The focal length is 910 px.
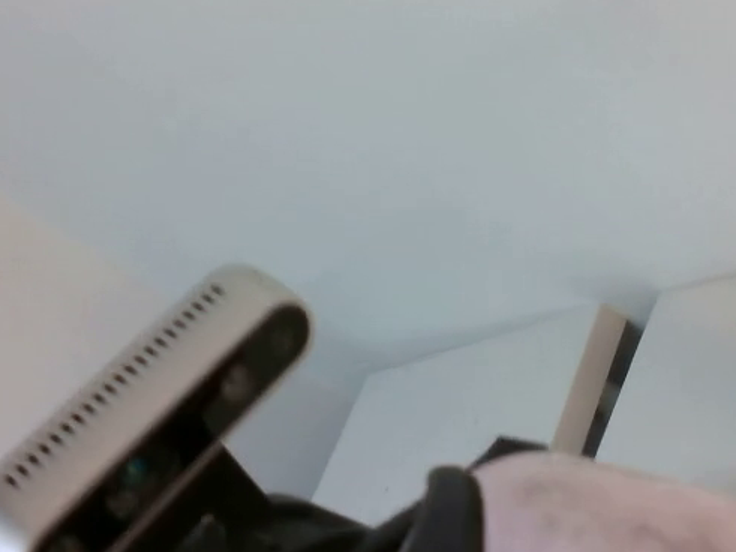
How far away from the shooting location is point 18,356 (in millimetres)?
1441

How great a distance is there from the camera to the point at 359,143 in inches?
32.39

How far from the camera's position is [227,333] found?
9.06 inches

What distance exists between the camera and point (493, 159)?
74.8 cm

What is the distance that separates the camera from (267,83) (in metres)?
0.80

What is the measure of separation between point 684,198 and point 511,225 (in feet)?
0.62

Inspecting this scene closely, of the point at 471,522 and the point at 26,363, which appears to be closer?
the point at 471,522

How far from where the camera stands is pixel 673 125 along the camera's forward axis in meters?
0.61

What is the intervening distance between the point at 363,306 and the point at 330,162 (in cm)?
35.4

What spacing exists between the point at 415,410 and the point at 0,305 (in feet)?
2.27

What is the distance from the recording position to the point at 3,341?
1434mm

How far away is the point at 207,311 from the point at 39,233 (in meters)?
1.33

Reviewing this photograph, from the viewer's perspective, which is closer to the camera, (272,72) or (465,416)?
(272,72)

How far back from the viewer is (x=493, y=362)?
1.06 m

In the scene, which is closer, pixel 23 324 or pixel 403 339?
pixel 403 339

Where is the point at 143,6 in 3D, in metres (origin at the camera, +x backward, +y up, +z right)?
(-0.782, 0.227, -0.190)

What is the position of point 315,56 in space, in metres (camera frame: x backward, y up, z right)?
(-0.732, 0.176, -0.042)
